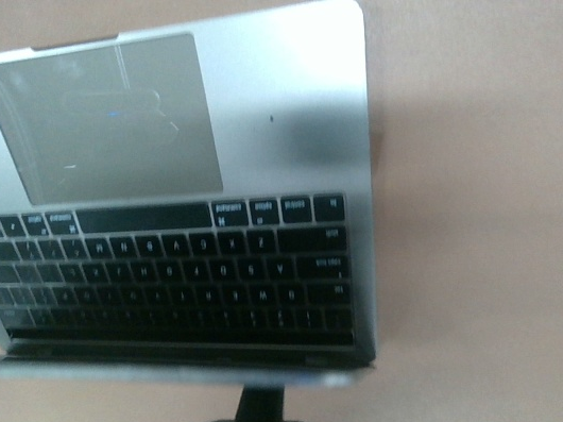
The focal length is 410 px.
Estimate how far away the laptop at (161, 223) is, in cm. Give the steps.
Physical span ≈ 21.9 cm
Opposite edges: (153, 29), (167, 365)
Apparent span = √((167 − 153)² + (365 − 29)²) = 336 px
Depth = focal length × physical span / apparent span = 410 × 21.9 / 336 = 26.7 cm
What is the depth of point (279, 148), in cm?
22.2
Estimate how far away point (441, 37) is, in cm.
19.4
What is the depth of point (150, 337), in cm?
30.1
